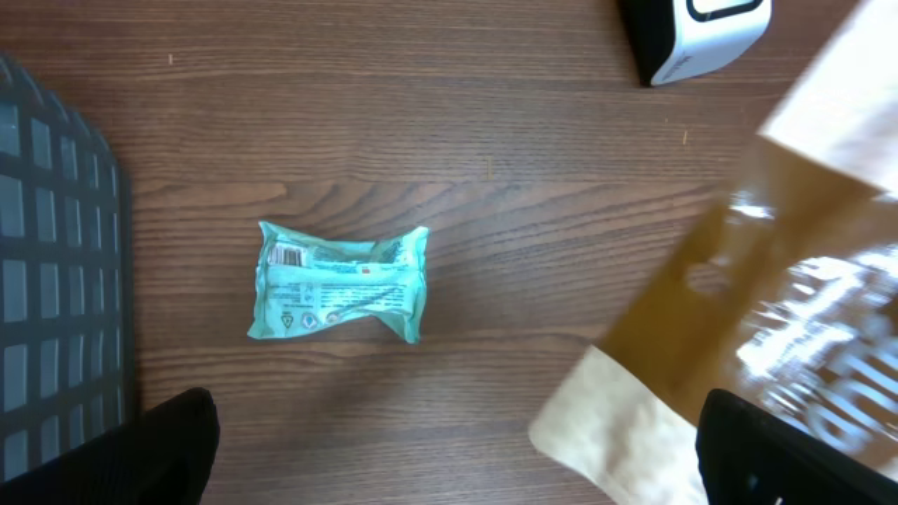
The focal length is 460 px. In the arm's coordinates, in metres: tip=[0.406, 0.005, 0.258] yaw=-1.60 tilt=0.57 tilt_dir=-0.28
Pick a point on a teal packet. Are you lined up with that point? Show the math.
Teal packet: pixel (329, 282)
Going straight down, the gripper lands at: (396, 332)
Offset right in the image ≈ -0.048 m
Offset up in the image ≈ 0.035 m
Image right, in the arm's axes = (cos(yaw), sin(yaw)) = (cos(-1.60), sin(-1.60)) = (-0.029, -1.000)
Image up, in the arm's axes = (-sin(yaw), cos(yaw)) = (1.000, -0.029)
Move = offset right * image right + offset up * image up = -0.048 * (-0.029, -1.000) + 0.035 * (1.000, -0.029) = (0.036, 0.047) m
Target = tip + move = (0.406, 0.005) + (0.036, 0.047) = (0.442, 0.052) m
Length of the move = sqrt(0.036^2 + 0.047^2) = 0.059 m
Lined up (within 0.02 m)? 0.059 >= 0.02, so no
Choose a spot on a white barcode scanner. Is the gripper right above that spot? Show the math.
White barcode scanner: pixel (691, 34)
Going straight down, the gripper lands at: (396, 332)
Offset right in the image ≈ 0.216 m
Offset up in the image ≈ 0.229 m
Image right, in the arm's axes = (cos(yaw), sin(yaw)) = (cos(-1.60), sin(-1.60)) = (-0.029, -1.000)
Image up, in the arm's axes = (-sin(yaw), cos(yaw)) = (1.000, -0.029)
Move = offset right * image right + offset up * image up = 0.216 * (-0.029, -1.000) + 0.229 * (1.000, -0.029) = (0.223, -0.223) m
Target = tip + move = (0.406, 0.005) + (0.223, -0.223) = (0.629, -0.218) m
Length of the move = sqrt(0.223^2 + (-0.223)^2) = 0.315 m
Lined up (within 0.02 m)? 0.315 >= 0.02, so no
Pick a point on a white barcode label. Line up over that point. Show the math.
White barcode label: pixel (285, 254)
Going straight down, the gripper lands at: (396, 332)
Offset right in the image ≈ -0.080 m
Offset up in the image ≈ 0.055 m
Image right, in the arm's axes = (cos(yaw), sin(yaw)) = (cos(-1.60), sin(-1.60)) = (-0.029, -1.000)
Image up, in the arm's axes = (-sin(yaw), cos(yaw)) = (1.000, -0.029)
Move = offset right * image right + offset up * image up = -0.080 * (-0.029, -1.000) + 0.055 * (1.000, -0.029) = (0.057, 0.078) m
Target = tip + move = (0.406, 0.005) + (0.057, 0.078) = (0.463, 0.083) m
Length of the move = sqrt(0.057^2 + 0.078^2) = 0.097 m
Lined up to begin with (within 0.02 m)? 0.097 >= 0.02, so no
